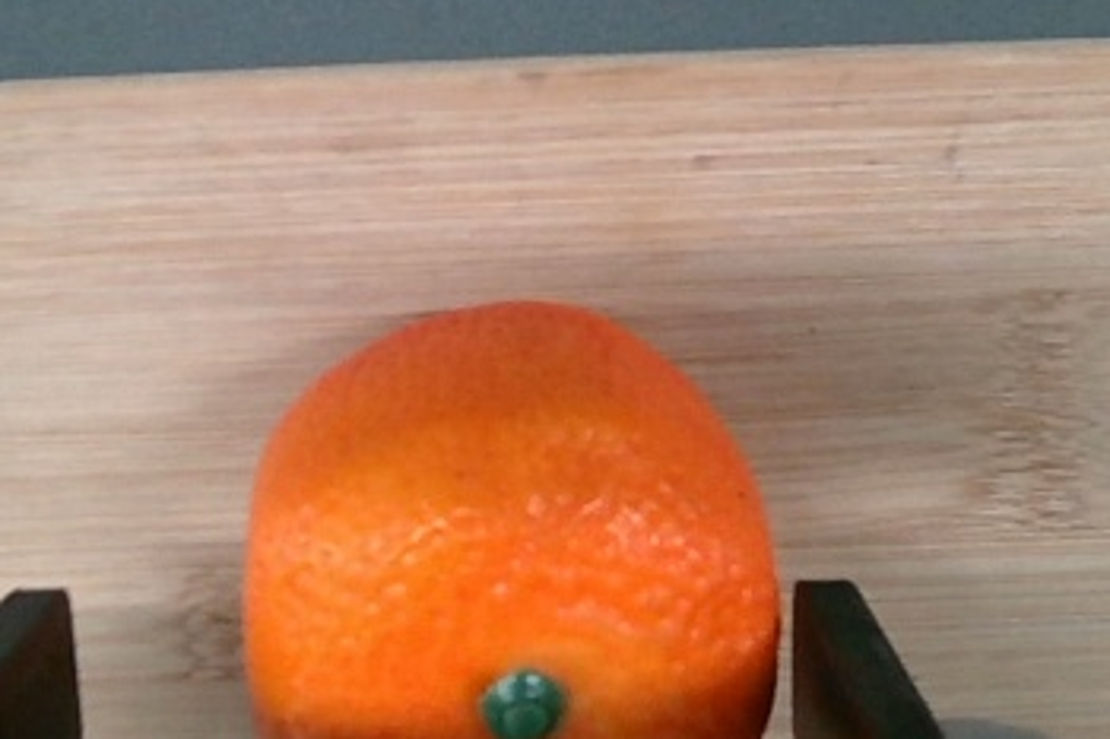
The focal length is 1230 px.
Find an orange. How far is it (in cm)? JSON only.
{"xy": [518, 607], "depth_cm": 12.3}
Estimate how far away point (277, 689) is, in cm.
13.2
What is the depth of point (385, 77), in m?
0.174
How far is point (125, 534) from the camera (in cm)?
18.4
